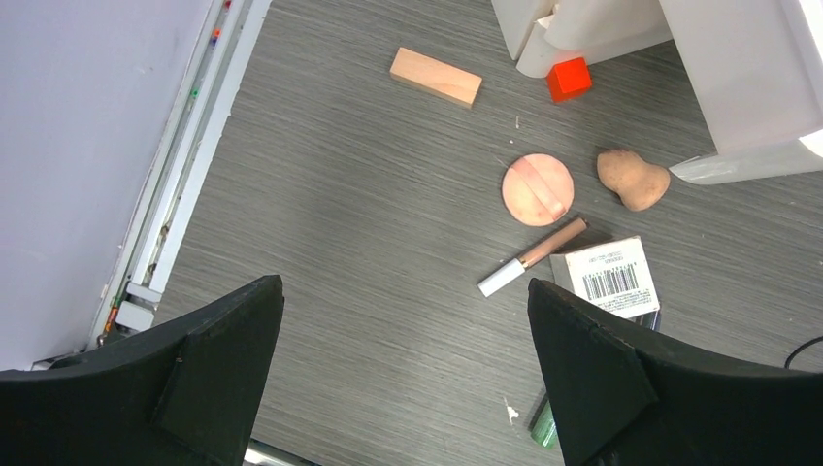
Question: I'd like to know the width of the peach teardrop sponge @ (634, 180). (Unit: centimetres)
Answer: 3.4 cm

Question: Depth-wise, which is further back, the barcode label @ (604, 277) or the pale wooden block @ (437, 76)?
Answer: the pale wooden block

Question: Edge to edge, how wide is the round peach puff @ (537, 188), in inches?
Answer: 2.3 in

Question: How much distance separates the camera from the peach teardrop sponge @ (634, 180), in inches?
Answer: 12.6 in

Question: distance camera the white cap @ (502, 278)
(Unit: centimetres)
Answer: 34.4 cm

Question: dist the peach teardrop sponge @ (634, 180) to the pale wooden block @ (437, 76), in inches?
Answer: 7.0 in

